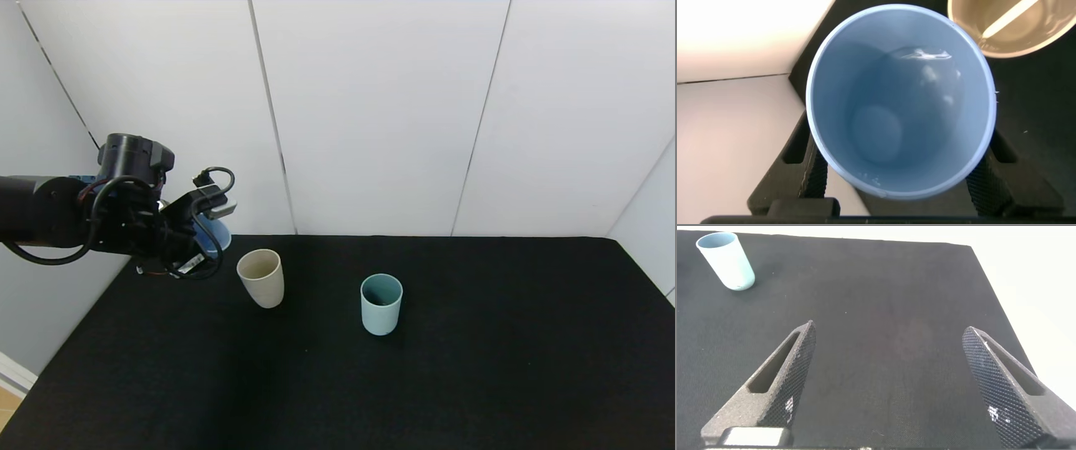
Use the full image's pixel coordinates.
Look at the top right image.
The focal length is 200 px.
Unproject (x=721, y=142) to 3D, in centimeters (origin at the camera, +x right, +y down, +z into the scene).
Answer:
(-25.4, 5.3, 33.4)

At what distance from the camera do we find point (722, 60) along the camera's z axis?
0.342m

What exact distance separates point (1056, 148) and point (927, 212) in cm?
19.7

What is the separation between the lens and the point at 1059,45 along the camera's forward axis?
7.75 inches

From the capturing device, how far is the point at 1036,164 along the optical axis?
0.740 ft

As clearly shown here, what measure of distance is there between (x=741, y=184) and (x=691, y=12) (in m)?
0.253

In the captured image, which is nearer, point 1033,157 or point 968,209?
point 1033,157

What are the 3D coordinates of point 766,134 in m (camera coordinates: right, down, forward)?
(-0.201, 0.044, 0.382)

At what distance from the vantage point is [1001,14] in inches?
8.31

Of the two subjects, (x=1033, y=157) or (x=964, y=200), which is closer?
(x=1033, y=157)

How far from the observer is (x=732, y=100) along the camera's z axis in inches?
14.88

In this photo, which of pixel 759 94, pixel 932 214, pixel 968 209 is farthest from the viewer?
pixel 759 94

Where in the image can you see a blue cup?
(902,99)

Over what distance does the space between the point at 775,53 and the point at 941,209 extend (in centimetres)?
40.7

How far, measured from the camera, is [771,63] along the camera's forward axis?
41.3 cm

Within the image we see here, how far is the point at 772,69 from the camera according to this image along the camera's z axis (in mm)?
433

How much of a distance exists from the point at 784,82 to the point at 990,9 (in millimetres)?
414

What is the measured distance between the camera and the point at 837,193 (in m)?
0.403
